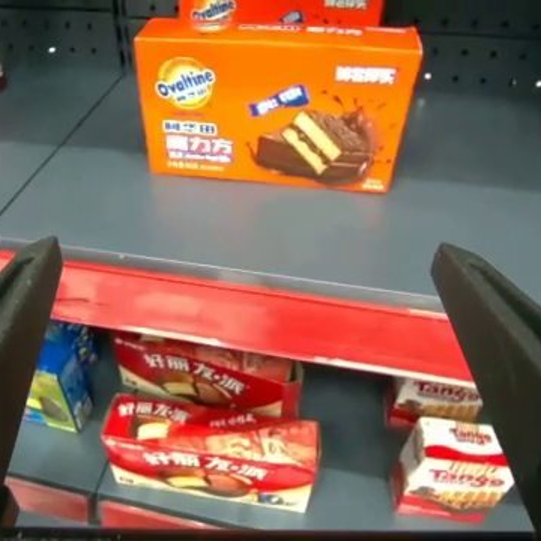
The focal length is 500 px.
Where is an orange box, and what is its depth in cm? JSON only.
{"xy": [275, 99], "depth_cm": 32.9}
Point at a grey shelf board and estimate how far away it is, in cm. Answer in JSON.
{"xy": [510, 190], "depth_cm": 36.3}
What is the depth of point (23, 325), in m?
0.10
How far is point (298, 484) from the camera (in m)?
0.52
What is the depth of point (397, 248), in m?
0.31
